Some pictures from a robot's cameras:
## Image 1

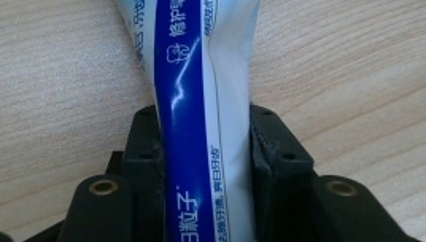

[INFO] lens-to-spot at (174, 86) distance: 7.9 cm
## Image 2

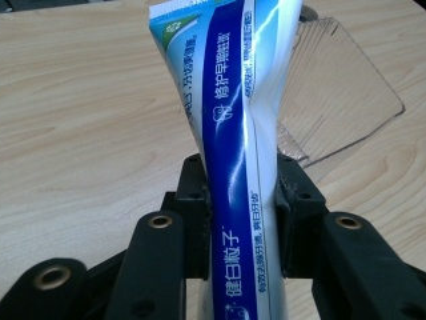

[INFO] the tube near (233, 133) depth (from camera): 8.2 cm
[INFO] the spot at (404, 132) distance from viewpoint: 33.7 cm
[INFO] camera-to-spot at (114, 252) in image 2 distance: 21.5 cm
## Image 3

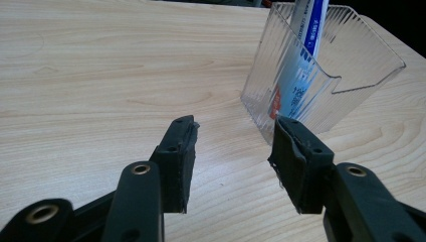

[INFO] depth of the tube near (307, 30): 17.8 cm
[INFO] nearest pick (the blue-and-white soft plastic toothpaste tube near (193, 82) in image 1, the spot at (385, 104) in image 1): the blue-and-white soft plastic toothpaste tube near (193, 82) in image 1
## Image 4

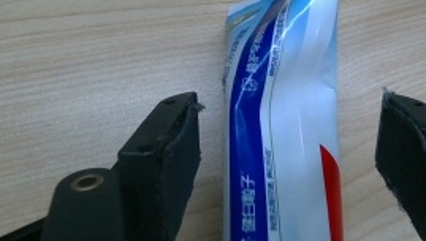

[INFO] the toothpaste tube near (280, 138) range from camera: 10.6 cm
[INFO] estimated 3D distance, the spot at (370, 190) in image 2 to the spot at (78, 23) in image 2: 37.2 cm
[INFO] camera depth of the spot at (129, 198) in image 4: 7.4 cm
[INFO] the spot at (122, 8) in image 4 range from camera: 16.1 cm
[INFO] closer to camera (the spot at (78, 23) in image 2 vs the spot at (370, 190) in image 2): the spot at (370, 190) in image 2
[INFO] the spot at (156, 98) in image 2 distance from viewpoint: 29.9 cm
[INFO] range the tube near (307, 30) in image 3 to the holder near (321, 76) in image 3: 4.4 cm
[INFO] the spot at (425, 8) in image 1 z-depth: 13.8 cm
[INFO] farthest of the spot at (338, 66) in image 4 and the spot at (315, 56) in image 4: the spot at (338, 66) in image 4
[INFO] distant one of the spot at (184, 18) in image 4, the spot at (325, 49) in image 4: the spot at (184, 18) in image 4
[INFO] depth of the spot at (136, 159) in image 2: 25.9 cm
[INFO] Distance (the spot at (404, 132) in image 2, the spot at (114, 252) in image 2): 33.5 cm
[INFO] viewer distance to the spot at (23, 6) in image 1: 11.5 cm
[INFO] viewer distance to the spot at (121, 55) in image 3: 28.0 cm
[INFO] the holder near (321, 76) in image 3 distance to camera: 16.1 cm
